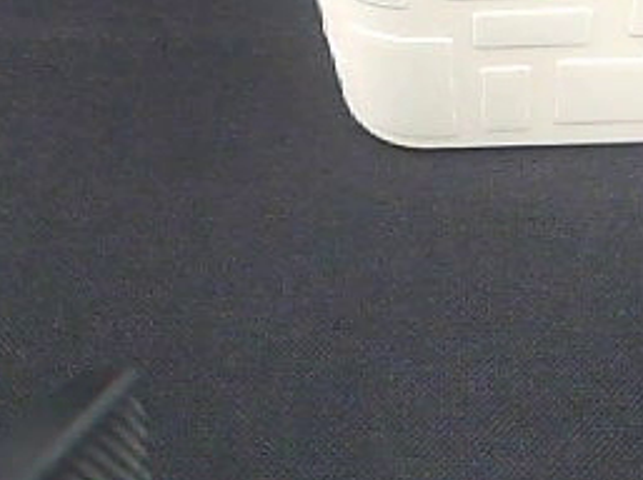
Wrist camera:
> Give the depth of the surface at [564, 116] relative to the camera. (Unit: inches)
Around 16.4 inches.
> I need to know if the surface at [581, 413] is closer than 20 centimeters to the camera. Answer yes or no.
No.
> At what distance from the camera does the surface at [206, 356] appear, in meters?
Around 0.401 meters.
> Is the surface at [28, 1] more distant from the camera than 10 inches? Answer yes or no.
Yes.
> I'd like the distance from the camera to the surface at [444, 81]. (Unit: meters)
Around 0.405 meters.
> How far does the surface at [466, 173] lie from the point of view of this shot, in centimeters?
Around 43.1 centimeters.
